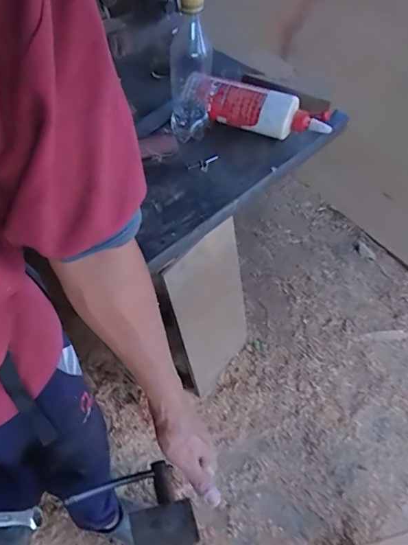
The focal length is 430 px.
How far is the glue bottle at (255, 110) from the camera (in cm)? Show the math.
Edges: (181, 91), (332, 128)
Physical size ≈ 24.9 cm
Apparent size = √((332 - 181)² + (128 - 91)²) = 155 px
Depth = focal length · physical size / apparent size = 430 · 24.9 / 155 = 69.1 cm
